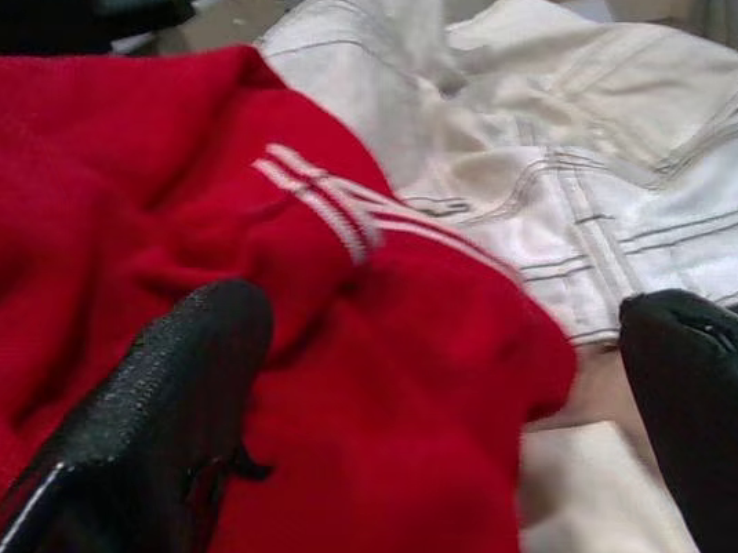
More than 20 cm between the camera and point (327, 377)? no
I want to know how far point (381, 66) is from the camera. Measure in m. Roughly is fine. Depth: 0.32 m.
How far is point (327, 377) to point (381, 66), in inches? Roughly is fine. Best guess: 10 in.
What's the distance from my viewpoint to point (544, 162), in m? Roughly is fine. It's about 0.24 m away.
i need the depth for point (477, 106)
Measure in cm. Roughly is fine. Its depth is about 34 cm.
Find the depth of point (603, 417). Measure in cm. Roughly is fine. Point (603, 417) sits about 16 cm away.
